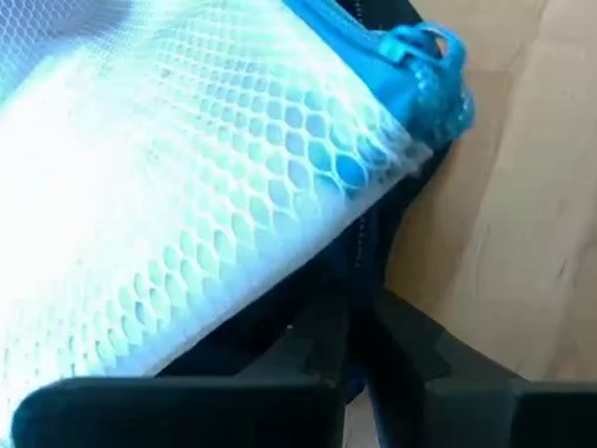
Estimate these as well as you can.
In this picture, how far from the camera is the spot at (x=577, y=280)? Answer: 10.4cm.
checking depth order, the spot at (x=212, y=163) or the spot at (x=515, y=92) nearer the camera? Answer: It's the spot at (x=212, y=163).
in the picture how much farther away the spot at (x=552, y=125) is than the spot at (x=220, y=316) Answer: Around 2.9cm, I think.
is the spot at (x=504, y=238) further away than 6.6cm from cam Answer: Yep
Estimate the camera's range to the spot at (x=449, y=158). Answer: 13.0cm or so.
